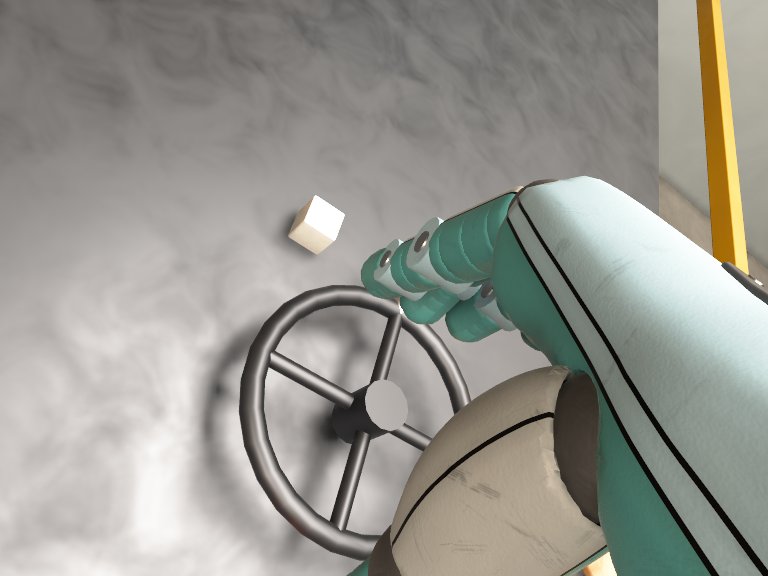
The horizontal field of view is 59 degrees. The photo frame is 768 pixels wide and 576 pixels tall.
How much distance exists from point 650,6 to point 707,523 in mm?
1350

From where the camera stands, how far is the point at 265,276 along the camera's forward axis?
0.525m

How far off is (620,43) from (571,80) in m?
0.214

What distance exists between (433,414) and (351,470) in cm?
13.4

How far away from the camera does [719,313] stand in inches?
3.54

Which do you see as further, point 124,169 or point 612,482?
point 124,169

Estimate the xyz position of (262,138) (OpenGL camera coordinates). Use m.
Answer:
(-0.103, 0.127, -0.578)

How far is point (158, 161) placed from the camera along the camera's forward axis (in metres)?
0.510

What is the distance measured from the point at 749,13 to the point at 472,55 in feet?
6.699

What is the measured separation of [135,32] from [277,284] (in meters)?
0.233

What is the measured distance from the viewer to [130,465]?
41.5 centimetres

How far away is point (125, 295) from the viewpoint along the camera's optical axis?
45.5 cm

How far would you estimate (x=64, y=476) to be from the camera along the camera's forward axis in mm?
392

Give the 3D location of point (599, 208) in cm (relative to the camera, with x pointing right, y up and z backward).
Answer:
(3.8, 1.4, -12.1)

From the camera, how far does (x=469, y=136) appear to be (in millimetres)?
752

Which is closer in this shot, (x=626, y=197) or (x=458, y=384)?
(x=626, y=197)

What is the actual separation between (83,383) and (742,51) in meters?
2.693

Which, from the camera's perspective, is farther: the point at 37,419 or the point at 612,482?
the point at 37,419

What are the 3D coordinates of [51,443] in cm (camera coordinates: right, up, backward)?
(-19.2, -9.0, -39.5)

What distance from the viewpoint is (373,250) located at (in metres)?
0.601

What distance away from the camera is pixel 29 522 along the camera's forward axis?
0.373 m

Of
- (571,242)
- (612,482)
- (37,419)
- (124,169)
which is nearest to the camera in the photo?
(612,482)

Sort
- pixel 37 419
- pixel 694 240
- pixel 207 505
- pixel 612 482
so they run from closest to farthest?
pixel 612 482 → pixel 37 419 → pixel 207 505 → pixel 694 240
